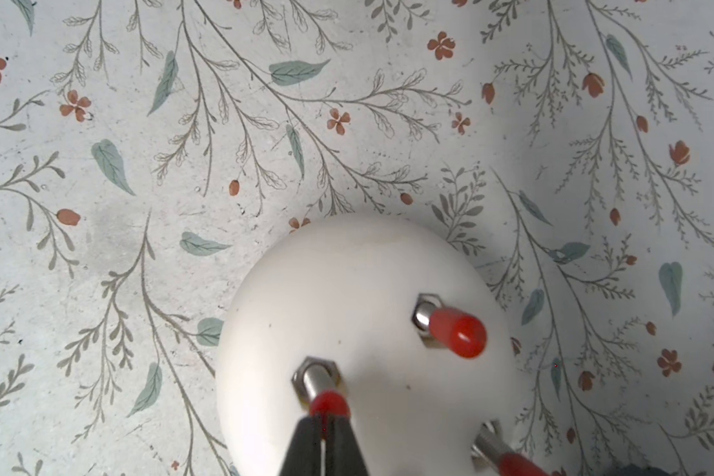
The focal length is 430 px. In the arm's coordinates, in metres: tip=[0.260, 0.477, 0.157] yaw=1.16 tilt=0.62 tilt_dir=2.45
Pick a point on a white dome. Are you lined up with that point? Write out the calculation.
White dome: at (371, 270)
Where the gripper would land, going straight down: (330, 441)
Gap right in the picture ≈ 0.024 m
Gap up in the picture ≈ 0.033 m
Picture right, in the arm's axes = (cos(yaw), sin(yaw)) = (cos(1.16), sin(1.16)) = (0.399, 0.917)
Picture up, in the arm's axes = (-sin(yaw), cos(yaw)) = (-0.917, 0.399)
Move = gap right * picture right + gap up * picture up = 0.024 * (0.399, 0.917) + 0.033 * (-0.917, 0.399) = (-0.021, 0.035) m
Target = tip + move = (0.260, 0.477) + (-0.021, 0.035) = (0.239, 0.512) m
Distance to move = sqrt((-0.021)^2 + 0.035^2) = 0.041 m
Lined up (within 0.02 m)? 0.041 >= 0.02, so no
